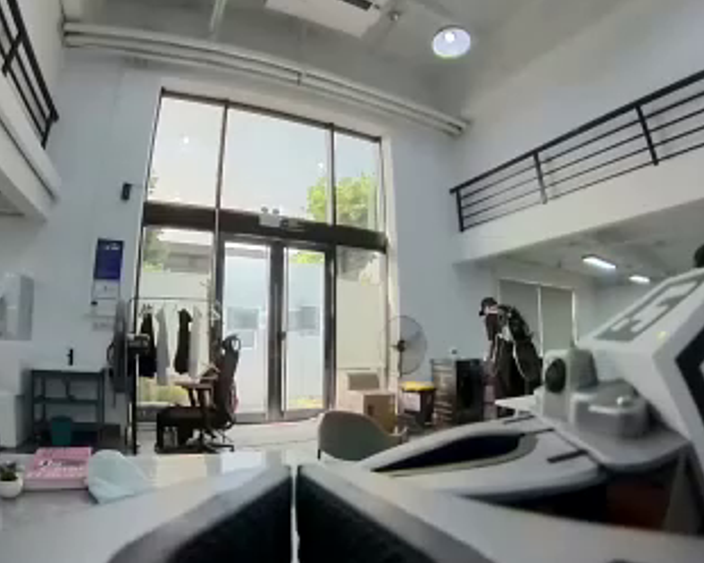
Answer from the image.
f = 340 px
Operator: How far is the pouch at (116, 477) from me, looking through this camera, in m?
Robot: 0.60 meters
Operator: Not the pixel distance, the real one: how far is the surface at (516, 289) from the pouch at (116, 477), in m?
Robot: 5.99 meters
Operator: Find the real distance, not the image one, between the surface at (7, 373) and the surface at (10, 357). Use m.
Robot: 0.15 meters
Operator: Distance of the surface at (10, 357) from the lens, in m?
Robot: 2.11 meters
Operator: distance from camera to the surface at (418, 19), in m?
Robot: 4.39 meters
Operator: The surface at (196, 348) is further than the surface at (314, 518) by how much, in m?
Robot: 3.17 meters
